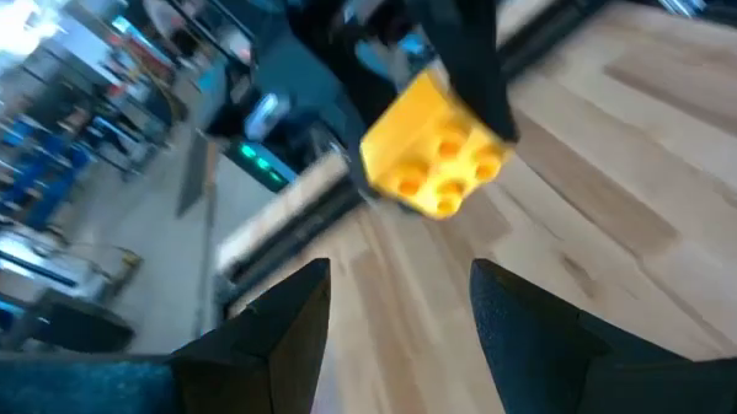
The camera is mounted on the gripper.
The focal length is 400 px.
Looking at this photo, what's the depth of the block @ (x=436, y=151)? 11cm
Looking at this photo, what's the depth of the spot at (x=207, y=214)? 348cm
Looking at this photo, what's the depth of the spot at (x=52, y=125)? 465cm
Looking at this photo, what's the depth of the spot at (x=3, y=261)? 397cm
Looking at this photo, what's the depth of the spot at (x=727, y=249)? 29cm
